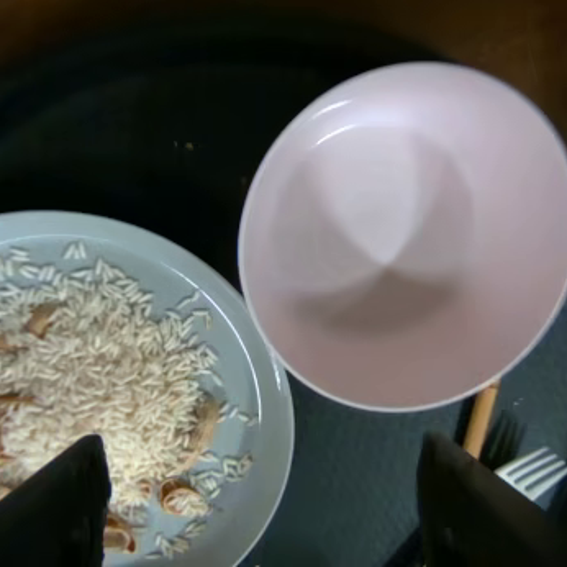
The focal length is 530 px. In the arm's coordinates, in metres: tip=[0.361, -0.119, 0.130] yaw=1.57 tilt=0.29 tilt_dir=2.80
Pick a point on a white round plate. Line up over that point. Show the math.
White round plate: at (235, 328)
Where the gripper would land: (235, 306)
Gap right in the picture ~ 0.000 m
Gap up in the picture ~ -0.013 m
Picture right, in the arm's axes = (cos(yaw), sin(yaw)) = (cos(1.57), sin(1.57)) = (0.001, 1.000)
Picture up, in the arm's axes = (-sin(yaw), cos(yaw)) = (-1.000, 0.001)
Move = gap right * picture right + gap up * picture up = 0.000 * (0.001, 1.000) + (-0.013) * (-1.000, 0.001) = (0.013, 0.000) m
Goal = tip + move = (0.361, -0.119) + (0.013, 0.000) = (0.374, -0.119) m
Length of the move = sqrt(0.013**2 + 0.000**2) = 0.013 m
Lined up before the move (within 0.02 m)? 0.013 < 0.02, so yes
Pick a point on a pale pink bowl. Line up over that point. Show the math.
Pale pink bowl: at (412, 236)
Where the gripper would land: (235, 306)
Gap right in the picture ~ 0.076 m
Gap up in the picture ~ 0.025 m
Picture right, in the arm's axes = (cos(yaw), sin(yaw)) = (cos(1.57), sin(1.57)) = (0.001, 1.000)
Picture up, in the arm's axes = (-sin(yaw), cos(yaw)) = (-1.000, 0.001)
Move = gap right * picture right + gap up * picture up = 0.076 * (0.001, 1.000) + 0.025 * (-1.000, 0.001) = (-0.025, 0.076) m
Goal = tip + move = (0.361, -0.119) + (-0.025, 0.076) = (0.336, -0.043) m
Length of the move = sqrt((-0.025)**2 + 0.076**2) = 0.080 m
Lined up before the move (within 0.02 m)? 0.080 >= 0.02, so no
